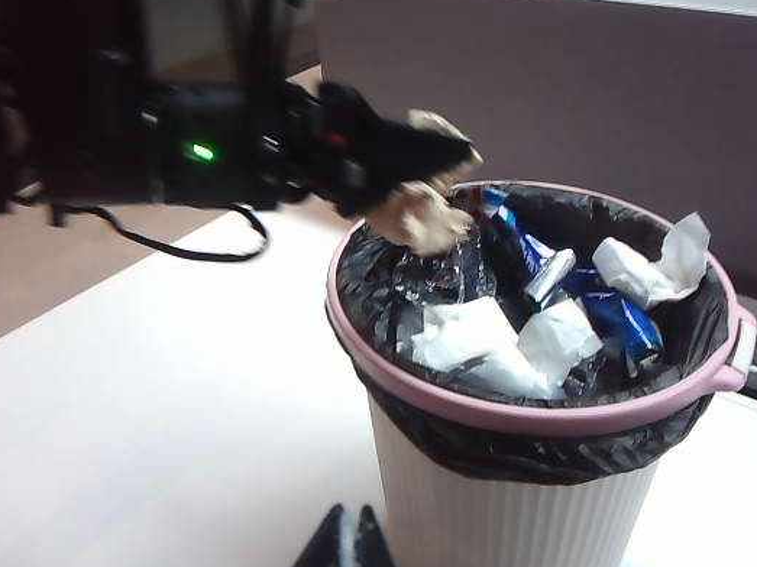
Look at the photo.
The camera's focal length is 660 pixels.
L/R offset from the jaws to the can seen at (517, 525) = 3 inches right
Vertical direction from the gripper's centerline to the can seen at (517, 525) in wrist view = down
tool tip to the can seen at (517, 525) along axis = 7 inches
